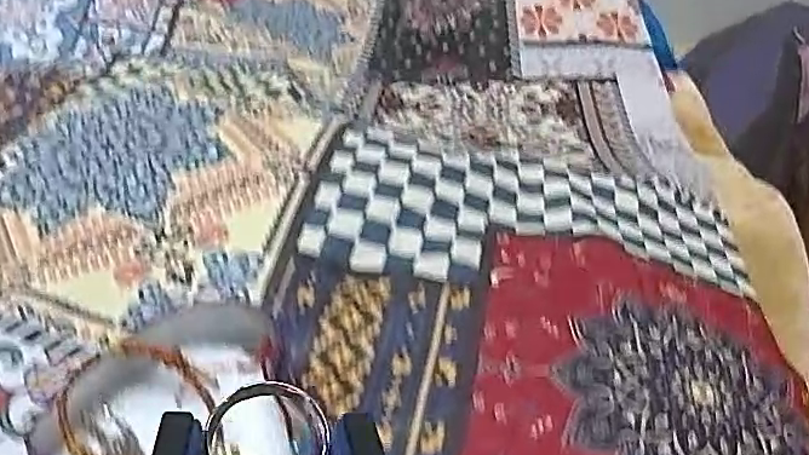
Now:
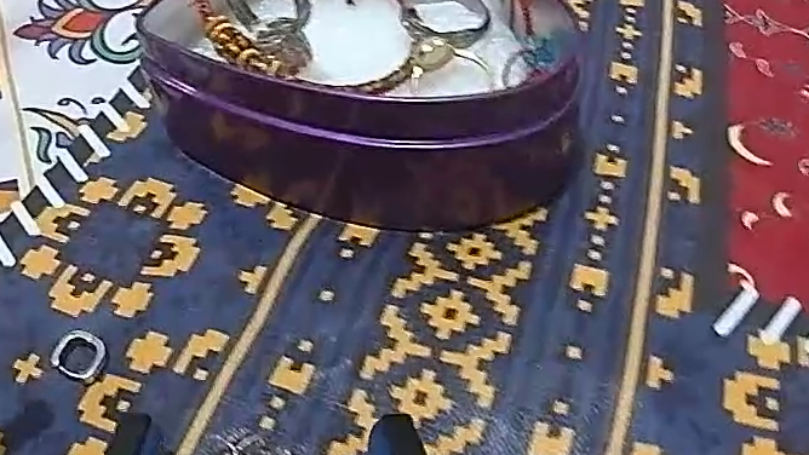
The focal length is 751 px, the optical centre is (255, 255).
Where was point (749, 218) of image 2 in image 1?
out of view
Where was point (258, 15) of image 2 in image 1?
[106, 427]
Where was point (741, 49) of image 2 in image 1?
[483, 400]
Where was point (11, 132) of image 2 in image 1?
out of view
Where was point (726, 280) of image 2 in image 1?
out of view
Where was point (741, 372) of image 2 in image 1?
out of view
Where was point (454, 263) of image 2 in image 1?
out of view
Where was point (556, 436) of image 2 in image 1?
out of view
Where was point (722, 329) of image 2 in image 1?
out of view
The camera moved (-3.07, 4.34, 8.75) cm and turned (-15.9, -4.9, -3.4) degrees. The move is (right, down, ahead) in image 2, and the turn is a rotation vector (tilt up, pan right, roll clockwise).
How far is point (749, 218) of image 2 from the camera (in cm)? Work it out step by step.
Same point in image 1: out of view, so can't triangulate
Depth by eye ≈ 13.8 cm
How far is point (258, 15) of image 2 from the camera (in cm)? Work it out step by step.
Same point in image 1: (106, 427)
Lens distortion: too large to triangulate
Depth by eye ≈ 17.0 cm
